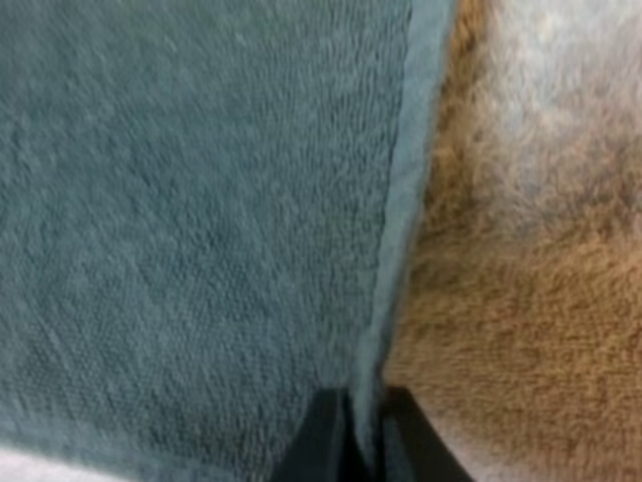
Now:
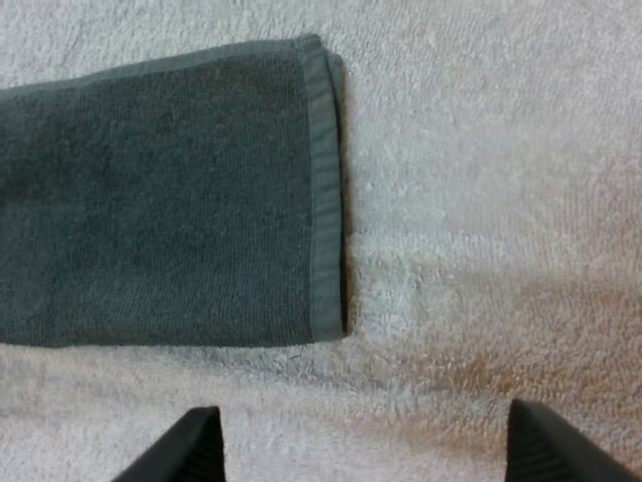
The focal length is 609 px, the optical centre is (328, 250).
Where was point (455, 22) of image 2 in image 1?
out of view
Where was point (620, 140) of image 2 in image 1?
out of view
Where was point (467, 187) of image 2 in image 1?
out of view
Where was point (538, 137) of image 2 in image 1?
out of view
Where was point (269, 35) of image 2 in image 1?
out of view
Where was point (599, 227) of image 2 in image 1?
out of view
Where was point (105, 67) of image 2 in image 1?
out of view
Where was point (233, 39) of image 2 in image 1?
out of view
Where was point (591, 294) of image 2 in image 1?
out of view
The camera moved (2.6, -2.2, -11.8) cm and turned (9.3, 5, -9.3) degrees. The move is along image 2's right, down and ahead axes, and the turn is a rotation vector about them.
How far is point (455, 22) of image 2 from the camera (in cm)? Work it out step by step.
In image 1: out of view, so can't triangulate
Estimated depth ~ 29.6 cm
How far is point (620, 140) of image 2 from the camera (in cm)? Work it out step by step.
In image 1: out of view, so can't triangulate
Estimated depth ~ 27.1 cm
